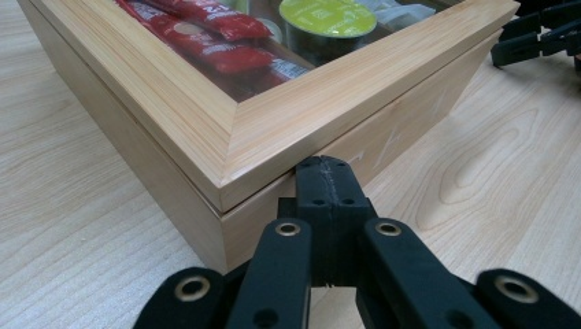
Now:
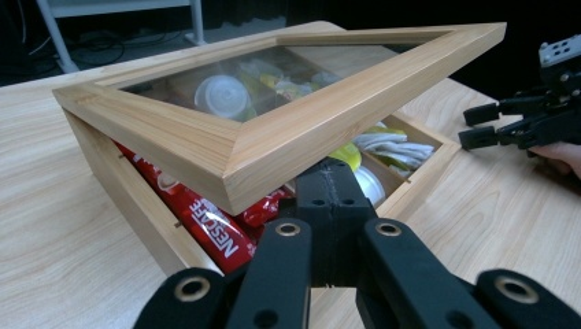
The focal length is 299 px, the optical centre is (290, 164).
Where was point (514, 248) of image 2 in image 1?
[556, 165]
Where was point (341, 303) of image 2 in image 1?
hidden
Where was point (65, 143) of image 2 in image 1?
[24, 40]
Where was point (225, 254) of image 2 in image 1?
hidden
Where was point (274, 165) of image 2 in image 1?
moved
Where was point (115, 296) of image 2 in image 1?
[71, 192]
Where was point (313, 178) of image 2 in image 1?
on the gripper
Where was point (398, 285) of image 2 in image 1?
on the gripper
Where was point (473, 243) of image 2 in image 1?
[506, 158]
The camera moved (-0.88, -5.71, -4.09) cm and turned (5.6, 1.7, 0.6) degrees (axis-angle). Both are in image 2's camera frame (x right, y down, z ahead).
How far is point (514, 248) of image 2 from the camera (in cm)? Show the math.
Match in image 1: (556, 165)
Lens distortion: small
Without the rotation = (556, 165) rotated by (-5.6, -1.7, -0.6) degrees = (542, 191)
Parallax in y = 191 − 248 = -57 px
Pixels from centre = 191 − 164 = 27 px
Depth = (focal length × move down − pixels from centre × move ahead) / parallax = (299 × (-5.71) − 27 × (-4.09)) / (-57) = (-1707.29 − (-110.43)) / (-57) = -1596.86 / (-57) = 28.0 cm
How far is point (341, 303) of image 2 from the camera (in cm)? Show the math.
Match in image 1: hidden, so can't triangulate
Estimated depth ≈ 21.9 cm
